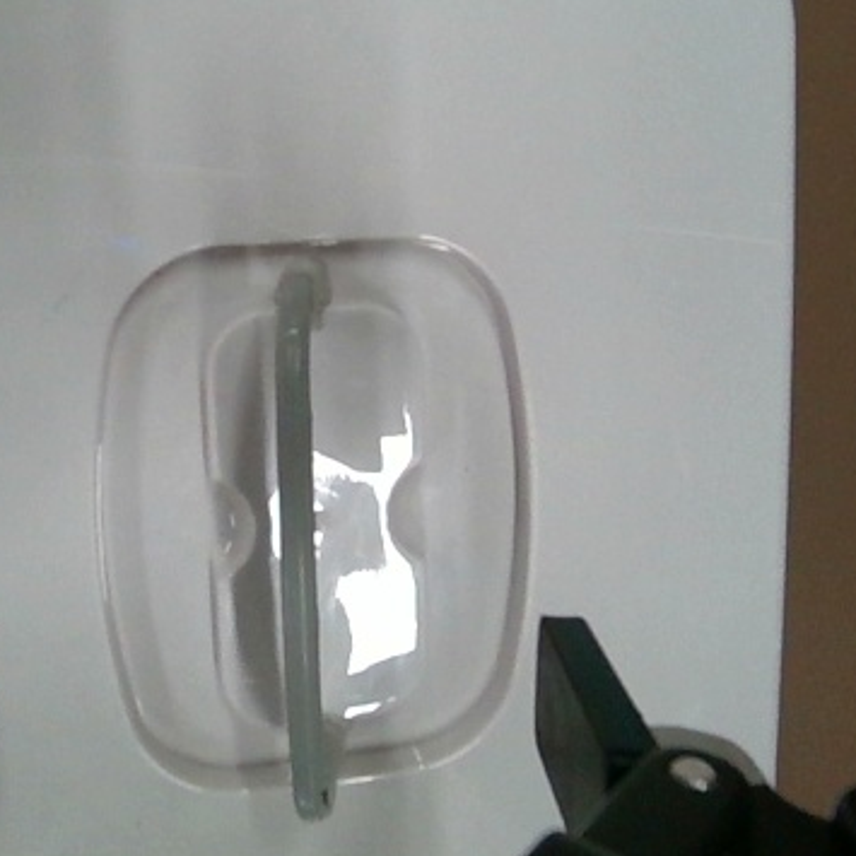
For the TCP to reach the thin handle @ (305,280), what translation is needed in the TCP frame? Measure in centimeters.
right 0.7, up 6.6, forward 4.3
